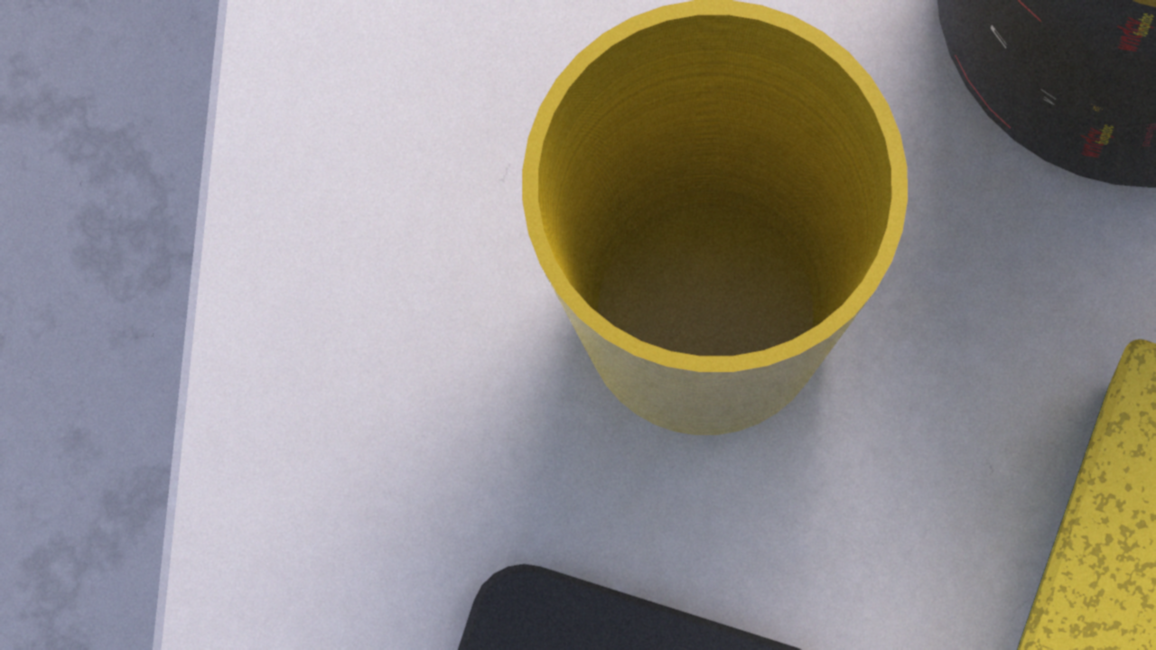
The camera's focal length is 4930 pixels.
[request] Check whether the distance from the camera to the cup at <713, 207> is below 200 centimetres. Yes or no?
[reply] yes
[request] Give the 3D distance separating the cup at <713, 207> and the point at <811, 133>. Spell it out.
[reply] six centimetres
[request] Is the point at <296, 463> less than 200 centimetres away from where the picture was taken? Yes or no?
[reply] yes
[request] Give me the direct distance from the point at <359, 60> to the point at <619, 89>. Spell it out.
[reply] ten centimetres
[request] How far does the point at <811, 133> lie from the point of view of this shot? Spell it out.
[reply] ninety-seven centimetres
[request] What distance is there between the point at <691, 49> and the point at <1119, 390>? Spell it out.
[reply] twelve centimetres
